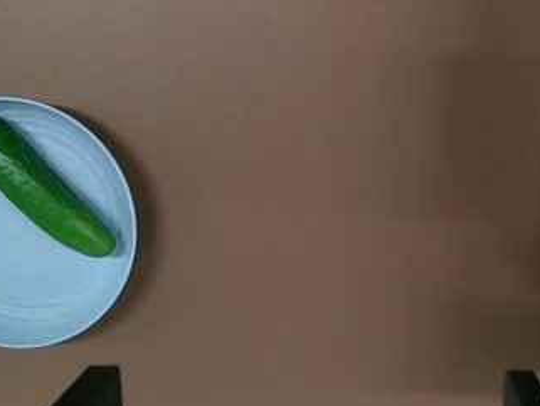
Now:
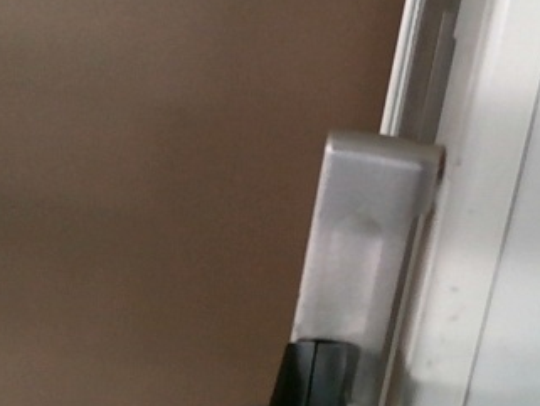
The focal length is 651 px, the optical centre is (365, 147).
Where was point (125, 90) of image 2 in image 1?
[423, 48]
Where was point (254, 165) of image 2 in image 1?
[501, 85]
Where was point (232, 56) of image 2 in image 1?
[483, 21]
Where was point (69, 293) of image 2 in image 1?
[395, 177]
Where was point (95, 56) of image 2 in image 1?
[405, 30]
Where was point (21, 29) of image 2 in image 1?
[363, 20]
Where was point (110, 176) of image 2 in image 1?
[416, 101]
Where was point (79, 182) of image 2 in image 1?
[399, 107]
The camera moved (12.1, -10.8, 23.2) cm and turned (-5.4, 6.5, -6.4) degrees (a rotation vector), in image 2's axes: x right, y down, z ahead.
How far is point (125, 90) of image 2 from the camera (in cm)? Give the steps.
Match in image 1: (423, 48)
Lens distortion: small
With the camera's turn undone = (423, 48) rotated by (5.4, -6.5, 6.4) degrees = (364, -12)
Shift in x = 364 − 125 = 239 px
Pixels from centre = 364 − 365 = -1 px
Depth = (focal length × move right − pixels from centre × move ahead) ÷ shift = (651 × 12.1 − (-1) × 23.2) ÷ 239 = (7877.1 − (-23.2)) ÷ 239 = 7900.3 ÷ 239 = 33.1 cm
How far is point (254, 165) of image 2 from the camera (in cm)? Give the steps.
Match in image 1: (501, 85)
Lens distortion: small
With the camera's turn undone = (501, 85) rotated by (5.4, -6.5, 6.4) degrees = (436, 36)
Shift in x = 436 − 254 = 182 px
Pixels from centre = 436 − 365 = 71 px
Depth = (focal length × move right − pixels from centre × move ahead) ÷ shift = (651 × 12.1 − 71 × 23.2) ÷ 182 = (7877.1 − 1647.2) ÷ 182 = 6229.9 ÷ 182 = 34.2 cm
